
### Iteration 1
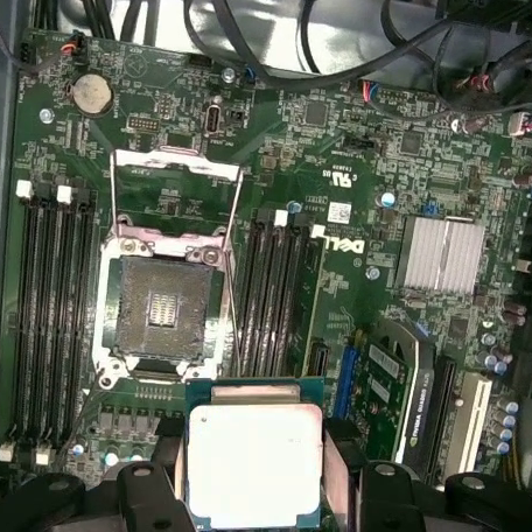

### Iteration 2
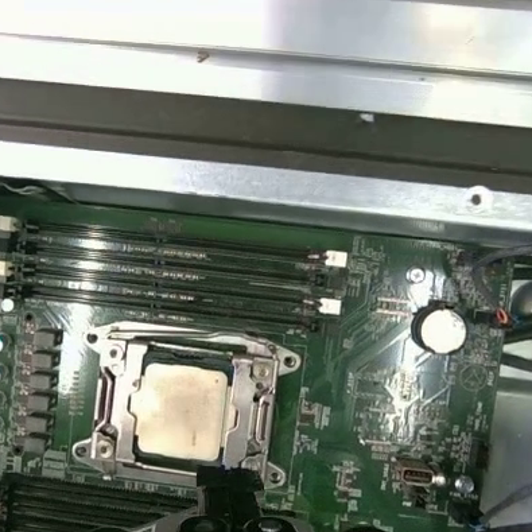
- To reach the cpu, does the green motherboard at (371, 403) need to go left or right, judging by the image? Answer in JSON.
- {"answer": "left"}
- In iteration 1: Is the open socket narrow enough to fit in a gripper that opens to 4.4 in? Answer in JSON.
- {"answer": true}
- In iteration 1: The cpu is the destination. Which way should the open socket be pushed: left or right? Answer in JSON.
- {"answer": "right"}
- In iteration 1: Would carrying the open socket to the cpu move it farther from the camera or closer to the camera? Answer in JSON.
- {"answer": "closer"}
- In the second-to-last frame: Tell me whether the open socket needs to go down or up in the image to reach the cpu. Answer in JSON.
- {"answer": "down"}
